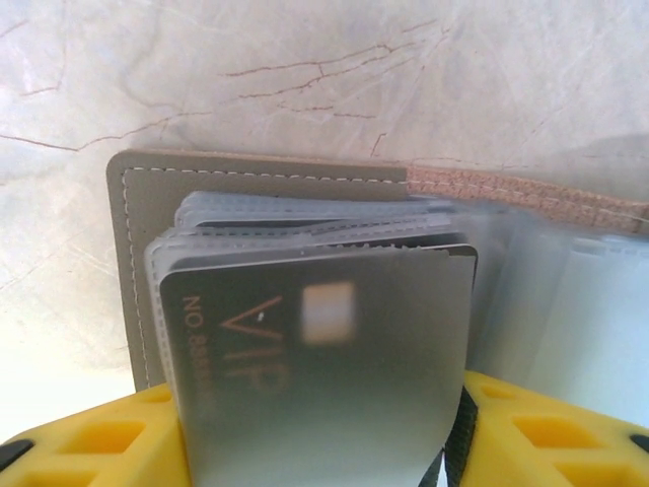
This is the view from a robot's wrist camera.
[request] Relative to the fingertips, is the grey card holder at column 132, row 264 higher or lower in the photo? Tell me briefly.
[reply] The grey card holder at column 132, row 264 is higher in the photo.
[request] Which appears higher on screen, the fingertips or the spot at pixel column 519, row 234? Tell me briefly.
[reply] In the image, the spot at pixel column 519, row 234 appears higher than the fingertips.
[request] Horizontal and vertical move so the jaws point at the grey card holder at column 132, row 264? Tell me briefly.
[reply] Just 4.2 cm left and 3.0 cm up.
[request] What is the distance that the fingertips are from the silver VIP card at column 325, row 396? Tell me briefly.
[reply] That's about 2.7 cm.
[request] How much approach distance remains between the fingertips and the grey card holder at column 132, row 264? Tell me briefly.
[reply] About 0.8 cm along the axis.
